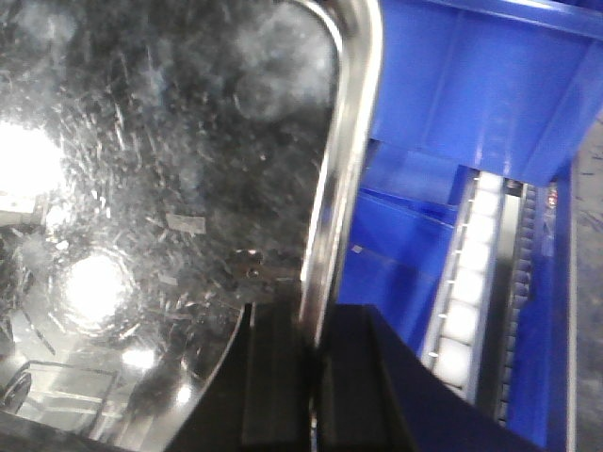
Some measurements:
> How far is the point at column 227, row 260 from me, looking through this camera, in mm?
Roughly 164 millimeters.
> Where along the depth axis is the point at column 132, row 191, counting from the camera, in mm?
About 167 millimeters.
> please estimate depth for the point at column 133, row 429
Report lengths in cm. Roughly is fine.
Somewhere near 21 centimeters.
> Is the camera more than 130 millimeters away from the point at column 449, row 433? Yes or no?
no
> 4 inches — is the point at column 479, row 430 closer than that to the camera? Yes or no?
yes
